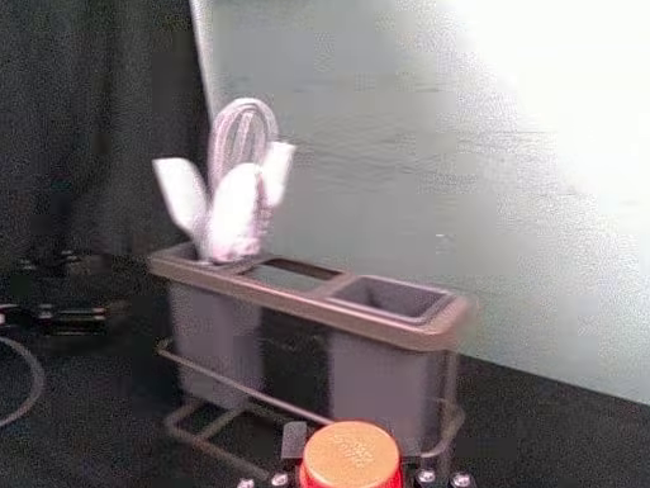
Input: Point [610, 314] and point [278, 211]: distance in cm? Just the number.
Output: 61.5
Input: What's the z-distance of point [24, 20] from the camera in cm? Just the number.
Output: 77.3
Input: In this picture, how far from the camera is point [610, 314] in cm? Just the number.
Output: 74.4
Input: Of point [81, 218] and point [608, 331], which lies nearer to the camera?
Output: point [608, 331]
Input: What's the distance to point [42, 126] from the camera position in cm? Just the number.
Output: 82.3
